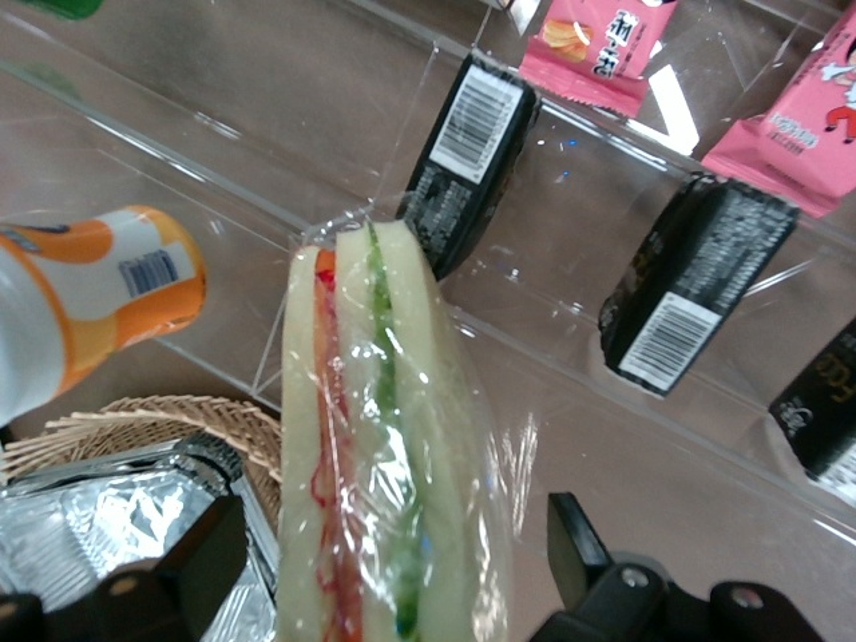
Query: What distance separates the black packet @ (x=720, y=230) from the camera?
Result: Somewhere near 6.3 inches.
Query: how long the black packet @ (x=720, y=230) is?
Result: Probably 2.9 inches.
